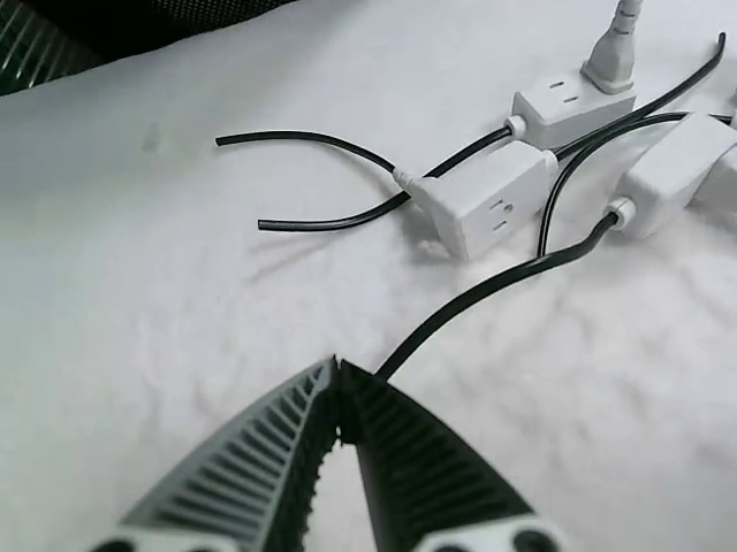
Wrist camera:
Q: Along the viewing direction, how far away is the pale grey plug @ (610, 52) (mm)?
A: 218 mm
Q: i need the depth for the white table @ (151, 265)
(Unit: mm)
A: 267 mm
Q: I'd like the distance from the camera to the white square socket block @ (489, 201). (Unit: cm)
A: 20.1 cm
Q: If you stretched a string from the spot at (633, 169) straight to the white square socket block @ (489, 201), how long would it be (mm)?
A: 51 mm
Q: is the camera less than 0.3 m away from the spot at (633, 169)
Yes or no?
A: yes
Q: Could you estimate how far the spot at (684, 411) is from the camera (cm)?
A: 16.8 cm
